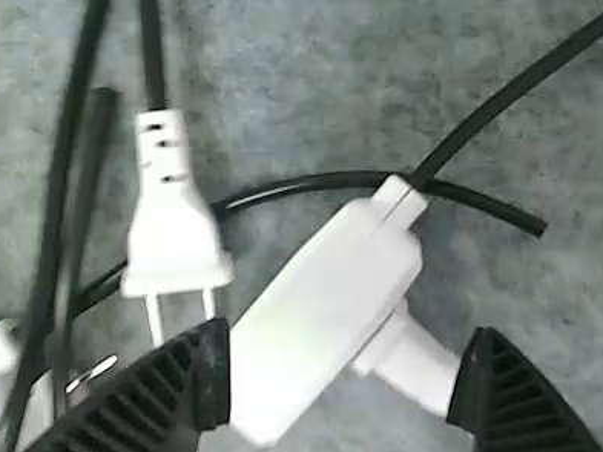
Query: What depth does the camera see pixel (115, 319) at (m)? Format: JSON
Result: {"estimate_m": 0.168}
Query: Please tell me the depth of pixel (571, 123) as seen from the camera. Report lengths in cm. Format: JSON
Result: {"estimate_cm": 14.4}
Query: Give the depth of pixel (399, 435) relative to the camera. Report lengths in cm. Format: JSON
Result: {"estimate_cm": 15.6}
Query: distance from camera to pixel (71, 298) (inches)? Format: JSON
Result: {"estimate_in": 6.0}
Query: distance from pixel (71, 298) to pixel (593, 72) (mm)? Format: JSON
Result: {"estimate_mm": 121}
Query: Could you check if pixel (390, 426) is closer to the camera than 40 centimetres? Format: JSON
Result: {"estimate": true}
